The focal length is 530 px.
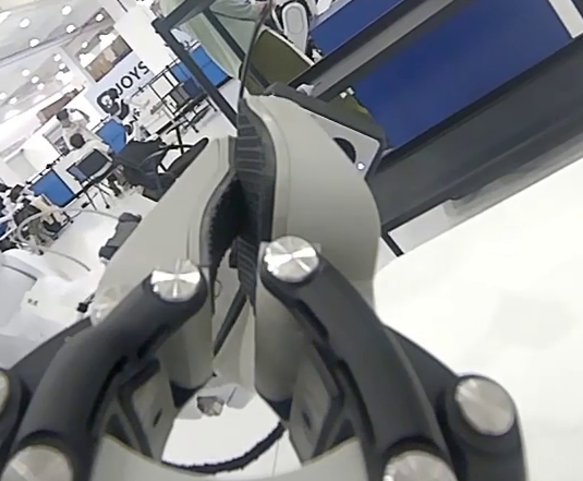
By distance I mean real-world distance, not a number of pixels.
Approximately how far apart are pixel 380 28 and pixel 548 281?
1.000 metres

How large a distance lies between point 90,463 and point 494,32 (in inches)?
62.07

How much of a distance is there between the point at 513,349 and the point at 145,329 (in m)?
0.412

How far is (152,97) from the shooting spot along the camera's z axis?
5241 millimetres

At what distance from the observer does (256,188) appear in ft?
0.381

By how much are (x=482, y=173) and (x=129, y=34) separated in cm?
503.6

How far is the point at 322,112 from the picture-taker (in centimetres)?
24.6

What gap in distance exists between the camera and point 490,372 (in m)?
0.435

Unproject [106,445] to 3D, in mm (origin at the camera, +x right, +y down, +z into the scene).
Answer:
(-23, 25, 68)

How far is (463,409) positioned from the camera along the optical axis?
74mm

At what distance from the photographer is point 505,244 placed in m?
0.534

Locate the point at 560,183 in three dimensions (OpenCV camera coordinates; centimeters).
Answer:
(26.9, -5.9, 55.2)

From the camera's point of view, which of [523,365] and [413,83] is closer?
[523,365]

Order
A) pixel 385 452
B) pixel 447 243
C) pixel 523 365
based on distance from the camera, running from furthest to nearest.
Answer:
pixel 447 243
pixel 523 365
pixel 385 452

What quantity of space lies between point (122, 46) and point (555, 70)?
5.082 meters

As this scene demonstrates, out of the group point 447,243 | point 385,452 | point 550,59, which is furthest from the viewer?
point 550,59

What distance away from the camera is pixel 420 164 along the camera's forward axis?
1.388 m

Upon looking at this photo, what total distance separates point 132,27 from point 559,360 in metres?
5.709

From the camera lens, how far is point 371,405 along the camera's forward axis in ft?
0.231

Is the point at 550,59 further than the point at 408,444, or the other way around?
the point at 550,59

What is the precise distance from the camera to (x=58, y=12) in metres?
5.400

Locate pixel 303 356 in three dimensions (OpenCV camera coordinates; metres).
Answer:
(0.002, 0.018, 0.089)
